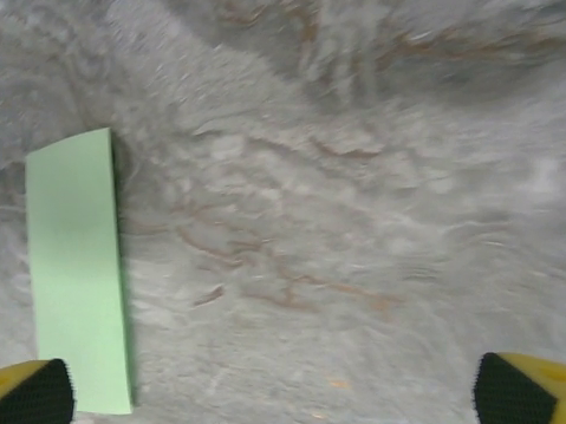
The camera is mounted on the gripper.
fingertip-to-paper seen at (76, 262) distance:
11 inches
